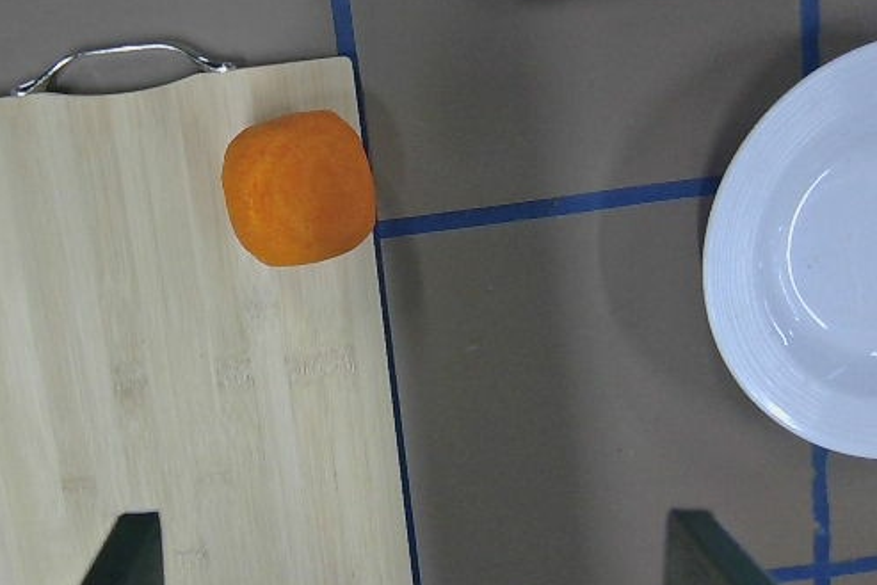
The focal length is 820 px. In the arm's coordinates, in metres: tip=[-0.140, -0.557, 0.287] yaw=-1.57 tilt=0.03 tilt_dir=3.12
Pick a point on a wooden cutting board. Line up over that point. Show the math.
Wooden cutting board: pixel (134, 367)
Going straight down, the gripper lands at: (370, 265)
Gap right in the image ~ -0.129 m
Gap up in the image ~ -0.055 m
Image right, in the arm's axes = (cos(yaw), sin(yaw)) = (cos(-1.57), sin(-1.57)) = (0.001, -1.000)
Image up, in the arm's axes = (-sin(yaw), cos(yaw)) = (1.000, 0.001)
Move = gap right * image right + gap up * image up = -0.129 * (0.001, -1.000) + (-0.055) * (1.000, 0.001) = (-0.055, 0.129) m
Goal = tip + move = (-0.140, -0.557) + (-0.055, 0.129) = (-0.195, -0.428) m
Distance to move = sqrt((-0.055)**2 + 0.129**2) = 0.140 m
Lined up to begin with (within 0.02 m)? 0.140 >= 0.02, so no
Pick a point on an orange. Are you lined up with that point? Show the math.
Orange: pixel (296, 169)
Going straight down, the gripper lands at: (370, 265)
Gap right in the image ~ -0.033 m
Gap up in the image ~ 0.056 m
Image right, in the arm's axes = (cos(yaw), sin(yaw)) = (cos(-1.57), sin(-1.57)) = (0.001, -1.000)
Image up, in the arm's axes = (-sin(yaw), cos(yaw)) = (1.000, 0.001)
Move = gap right * image right + gap up * image up = -0.033 * (0.001, -1.000) + 0.056 * (1.000, 0.001) = (0.056, 0.033) m
Goal = tip + move = (-0.140, -0.557) + (0.056, 0.033) = (-0.084, -0.524) m
Distance to move = sqrt(0.056**2 + 0.033**2) = 0.065 m
Lined up (within 0.02 m)? 0.065 >= 0.02, so no
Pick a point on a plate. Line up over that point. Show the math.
Plate: pixel (806, 233)
Going straight down, the gripper lands at: (370, 265)
Gap right in the image ~ 0.232 m
Gap up in the image ~ 0.013 m
Image right, in the arm's axes = (cos(yaw), sin(yaw)) = (cos(-1.57), sin(-1.57)) = (0.001, -1.000)
Image up, in the arm's axes = (-sin(yaw), cos(yaw)) = (1.000, 0.001)
Move = gap right * image right + gap up * image up = 0.232 * (0.001, -1.000) + 0.013 * (1.000, 0.001) = (0.013, -0.232) m
Goal = tip + move = (-0.140, -0.557) + (0.013, -0.232) = (-0.127, -0.789) m
Distance to move = sqrt(0.013**2 + (-0.232)**2) = 0.232 m
Lined up to begin with (within 0.02 m)? 0.232 >= 0.02, so no
